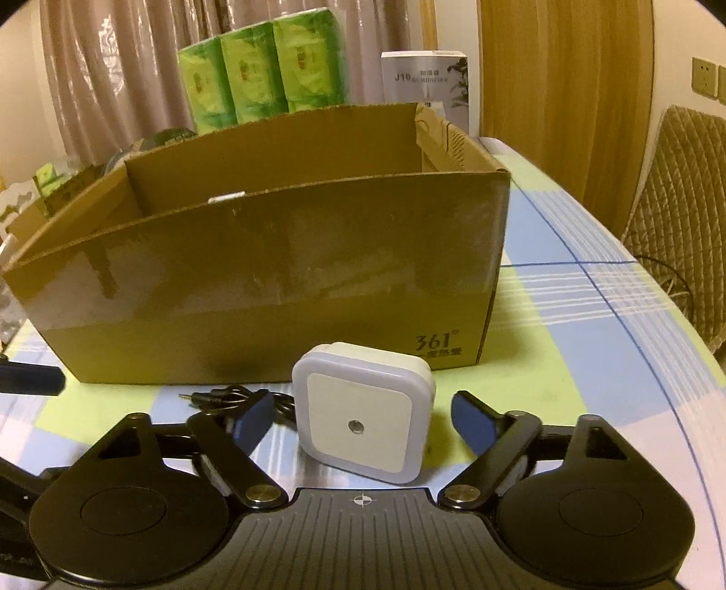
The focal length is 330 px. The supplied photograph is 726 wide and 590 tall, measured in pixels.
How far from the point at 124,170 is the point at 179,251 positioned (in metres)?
0.26

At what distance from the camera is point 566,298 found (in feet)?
0.80

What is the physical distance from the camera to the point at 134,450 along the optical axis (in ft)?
0.22

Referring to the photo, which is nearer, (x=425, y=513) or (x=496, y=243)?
(x=425, y=513)

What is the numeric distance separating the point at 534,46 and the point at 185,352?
0.77 meters

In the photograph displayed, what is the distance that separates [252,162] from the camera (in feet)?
1.01

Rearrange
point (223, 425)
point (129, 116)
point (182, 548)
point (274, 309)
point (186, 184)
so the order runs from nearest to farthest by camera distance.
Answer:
point (182, 548)
point (223, 425)
point (274, 309)
point (186, 184)
point (129, 116)

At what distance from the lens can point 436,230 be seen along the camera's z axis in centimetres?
14.1

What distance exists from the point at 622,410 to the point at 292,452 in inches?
8.06

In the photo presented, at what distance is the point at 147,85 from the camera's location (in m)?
1.03

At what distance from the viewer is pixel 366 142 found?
0.980 feet

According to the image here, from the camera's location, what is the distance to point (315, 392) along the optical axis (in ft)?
0.42

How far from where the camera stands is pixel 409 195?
13.0cm

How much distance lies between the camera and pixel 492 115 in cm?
57.0

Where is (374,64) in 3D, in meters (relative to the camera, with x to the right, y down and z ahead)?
(0.053, -0.997, 1.089)

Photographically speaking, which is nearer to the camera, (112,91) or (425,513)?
(425,513)

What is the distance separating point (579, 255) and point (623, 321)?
0.311 feet

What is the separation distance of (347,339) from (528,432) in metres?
0.12

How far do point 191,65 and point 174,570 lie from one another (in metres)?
0.57

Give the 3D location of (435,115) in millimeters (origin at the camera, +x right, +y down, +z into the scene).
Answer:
(56, -150, 220)

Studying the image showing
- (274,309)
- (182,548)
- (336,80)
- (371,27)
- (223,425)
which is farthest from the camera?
(371,27)

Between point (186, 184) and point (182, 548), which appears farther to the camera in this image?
point (186, 184)

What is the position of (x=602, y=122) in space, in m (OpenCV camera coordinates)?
(0.561, -0.450, 0.551)
